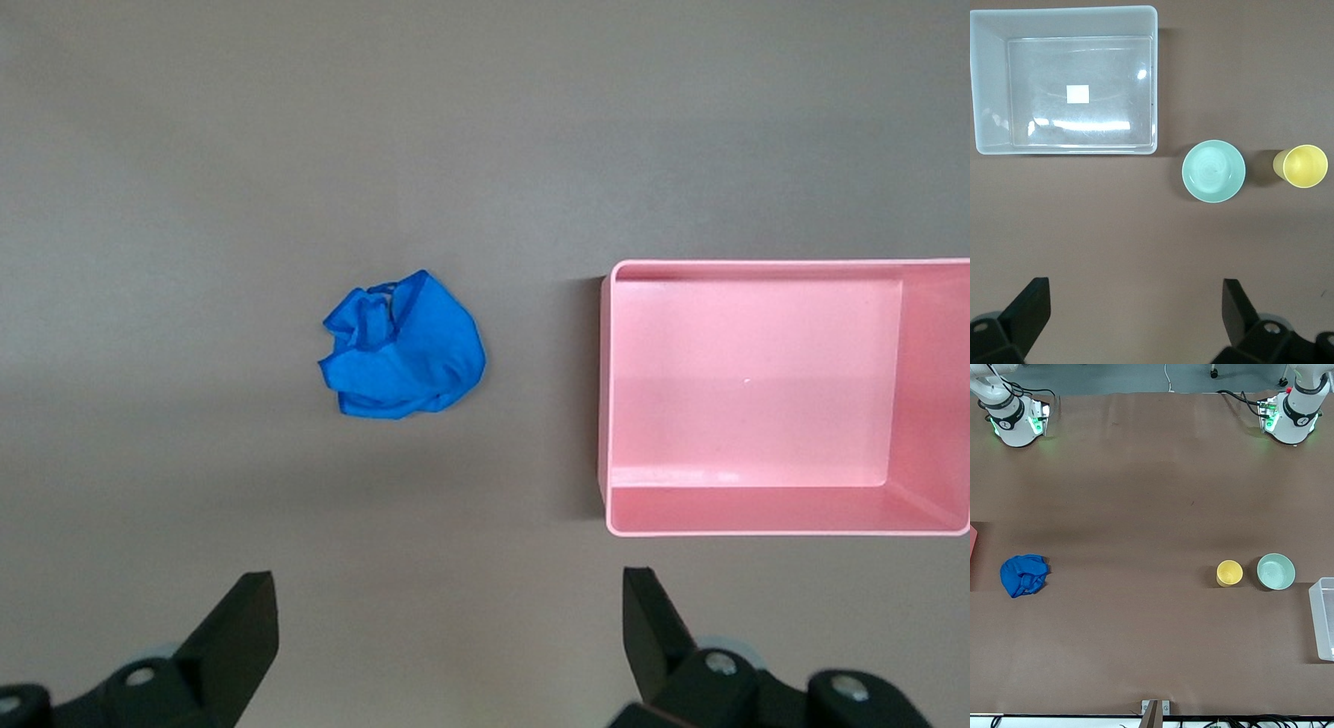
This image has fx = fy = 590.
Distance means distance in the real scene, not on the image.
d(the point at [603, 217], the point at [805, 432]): 30 centimetres
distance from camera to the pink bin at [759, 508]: 56 centimetres
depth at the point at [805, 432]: 60 centimetres
